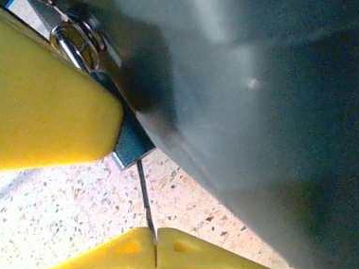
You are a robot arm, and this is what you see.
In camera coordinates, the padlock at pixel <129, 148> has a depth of 9 cm.
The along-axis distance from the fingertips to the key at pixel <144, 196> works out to 7 cm.
